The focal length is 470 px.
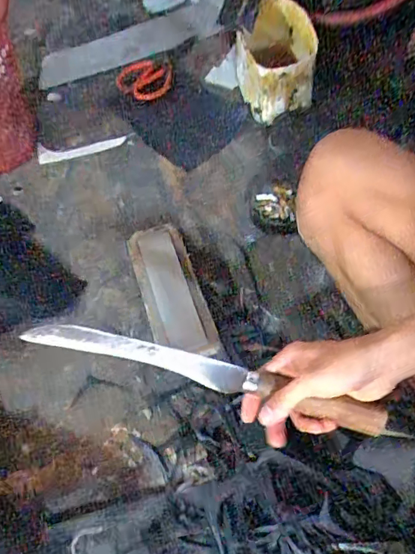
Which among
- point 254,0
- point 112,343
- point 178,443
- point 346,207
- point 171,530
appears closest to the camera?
point 112,343

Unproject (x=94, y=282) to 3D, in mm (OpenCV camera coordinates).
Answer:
(-181, 11, 758)

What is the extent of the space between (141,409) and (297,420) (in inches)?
10.88

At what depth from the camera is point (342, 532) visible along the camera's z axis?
48.7cm

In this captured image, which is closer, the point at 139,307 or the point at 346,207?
the point at 346,207

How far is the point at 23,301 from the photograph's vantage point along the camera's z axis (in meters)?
0.73

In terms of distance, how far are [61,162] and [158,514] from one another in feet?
2.12

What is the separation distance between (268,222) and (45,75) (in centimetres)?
57.2

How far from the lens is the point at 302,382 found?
0.41 meters

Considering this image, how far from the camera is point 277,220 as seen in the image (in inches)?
30.69

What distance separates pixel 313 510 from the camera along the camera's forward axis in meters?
0.51

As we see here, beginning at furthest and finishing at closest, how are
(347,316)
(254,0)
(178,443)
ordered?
(254,0), (347,316), (178,443)

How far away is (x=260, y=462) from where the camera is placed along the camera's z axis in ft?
1.86

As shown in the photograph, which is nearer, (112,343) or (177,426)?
(112,343)

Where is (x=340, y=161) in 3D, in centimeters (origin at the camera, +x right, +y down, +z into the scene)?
(14.0, -11.8, 51.3)

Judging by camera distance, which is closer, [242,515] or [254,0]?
[242,515]

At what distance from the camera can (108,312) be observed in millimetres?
721

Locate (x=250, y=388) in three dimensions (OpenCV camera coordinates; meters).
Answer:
(0.042, 0.108, 0.441)

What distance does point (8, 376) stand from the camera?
0.67 metres

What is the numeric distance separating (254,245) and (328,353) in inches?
14.00

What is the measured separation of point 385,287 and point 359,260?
4.0 cm

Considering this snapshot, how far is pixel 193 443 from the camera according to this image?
0.61 metres

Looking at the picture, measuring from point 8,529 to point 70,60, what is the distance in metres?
0.82
